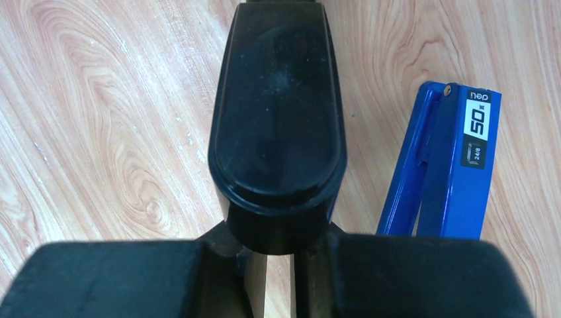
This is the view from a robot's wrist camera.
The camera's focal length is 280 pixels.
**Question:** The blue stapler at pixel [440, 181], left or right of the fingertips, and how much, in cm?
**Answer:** right 9.1

